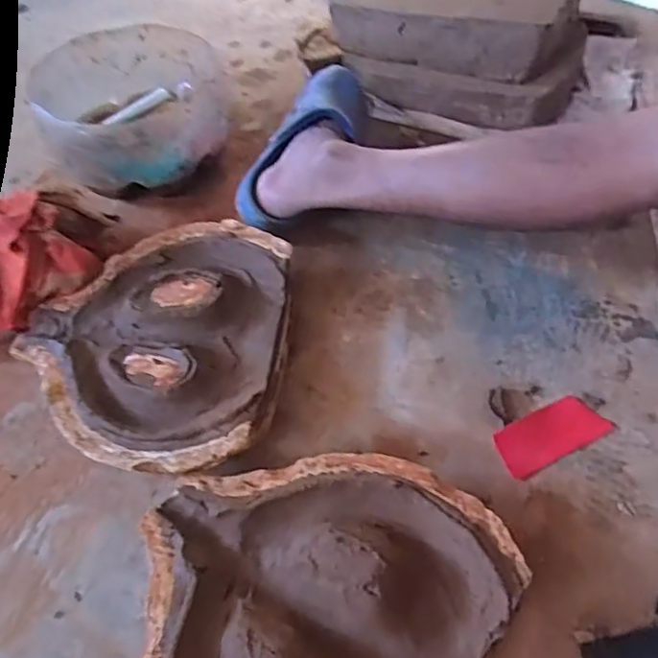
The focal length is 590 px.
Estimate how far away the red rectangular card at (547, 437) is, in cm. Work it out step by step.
Edges: (508, 471), (605, 417)
Real span ≈ 10.1 cm
Span in the image = sqrt((605 - 508)^2 + (471 - 417)^2) = 111 px
Depth = focal length * real span / span in the image = 590 * 10.1 / 111 = 53.7 cm
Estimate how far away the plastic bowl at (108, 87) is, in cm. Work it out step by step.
Edges: (26, 101), (230, 101)
Real span ≈ 27.3 cm
Span in the image = 230 - 26 = 204 px
Depth = focal length * real span / span in the image = 590 * 27.3 / 204 = 79.0 cm
